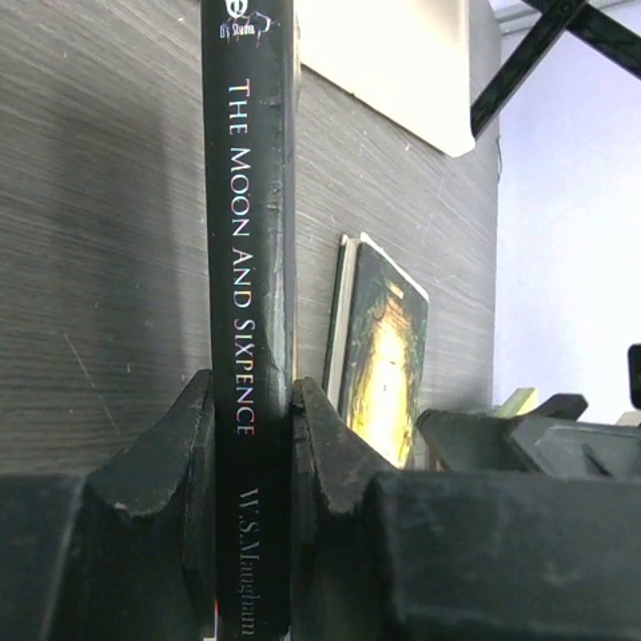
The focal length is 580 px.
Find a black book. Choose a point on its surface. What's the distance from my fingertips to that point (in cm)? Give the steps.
Where the fingertips would meet: pixel (251, 393), depth ≈ 14.9 cm
Black book: pixel (247, 26), depth ≈ 10.3 cm
Ahead = object depth − fingertip depth = 10.3 − 14.9 = -4.6 cm
Right of the fingertips ≈ 0.0 cm
Down from the fingertips ≈ -7.1 cm
Total distance = √(ahead² + right² + down²) = √((-4.6)² + 0.0² + (-7.1)²) = 8.5 cm
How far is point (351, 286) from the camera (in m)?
0.400
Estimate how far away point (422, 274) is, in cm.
54.1
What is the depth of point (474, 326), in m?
0.688
